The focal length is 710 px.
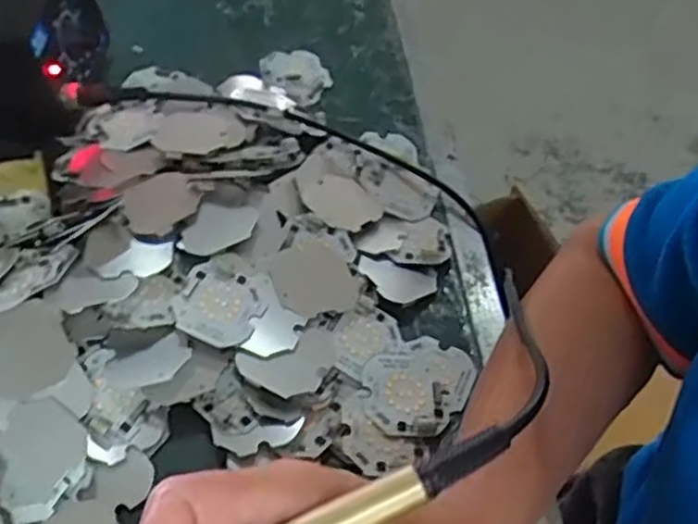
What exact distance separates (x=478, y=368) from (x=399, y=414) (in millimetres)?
57

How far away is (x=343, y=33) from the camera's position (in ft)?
1.977

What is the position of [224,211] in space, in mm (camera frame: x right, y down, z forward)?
(-74, -30, 423)

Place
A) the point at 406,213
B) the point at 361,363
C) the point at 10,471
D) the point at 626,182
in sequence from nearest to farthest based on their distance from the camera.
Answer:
the point at 10,471 → the point at 361,363 → the point at 406,213 → the point at 626,182

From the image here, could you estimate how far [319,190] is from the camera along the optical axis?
46.1cm

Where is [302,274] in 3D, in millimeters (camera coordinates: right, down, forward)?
(-27, 7, 416)

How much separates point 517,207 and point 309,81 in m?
0.516

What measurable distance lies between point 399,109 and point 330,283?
17.7 cm

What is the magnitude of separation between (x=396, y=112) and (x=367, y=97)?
0.030m

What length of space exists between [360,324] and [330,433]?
0.224 ft

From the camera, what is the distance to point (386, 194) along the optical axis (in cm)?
47.2

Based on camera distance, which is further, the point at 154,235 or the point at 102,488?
the point at 154,235

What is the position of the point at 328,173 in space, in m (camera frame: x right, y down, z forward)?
(-0.014, -0.059, 0.474)

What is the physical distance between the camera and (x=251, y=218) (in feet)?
1.376

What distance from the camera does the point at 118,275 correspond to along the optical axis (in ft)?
1.270

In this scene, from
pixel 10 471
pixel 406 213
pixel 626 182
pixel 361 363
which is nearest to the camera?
pixel 10 471

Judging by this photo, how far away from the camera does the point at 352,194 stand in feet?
1.527

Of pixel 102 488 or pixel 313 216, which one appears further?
pixel 313 216

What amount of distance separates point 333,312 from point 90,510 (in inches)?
6.38

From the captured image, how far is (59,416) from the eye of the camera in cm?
35.7

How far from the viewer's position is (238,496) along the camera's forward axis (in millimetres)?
219

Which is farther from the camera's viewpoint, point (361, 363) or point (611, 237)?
point (361, 363)

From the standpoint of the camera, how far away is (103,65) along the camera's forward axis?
1.837ft
